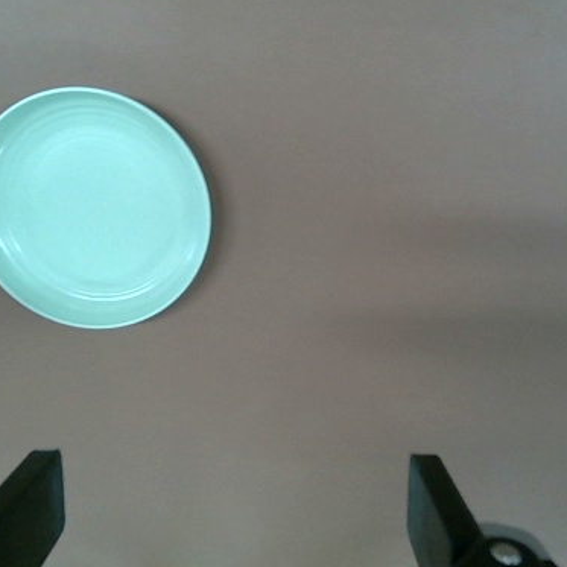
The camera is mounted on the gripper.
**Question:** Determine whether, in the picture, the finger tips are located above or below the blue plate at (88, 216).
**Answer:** The finger tips appear below the blue plate at (88, 216) in the picture.

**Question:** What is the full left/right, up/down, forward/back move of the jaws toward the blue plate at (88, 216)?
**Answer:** It needs 14.7 centimetres left, 5.2 centimetres up and 34.0 centimetres forward.

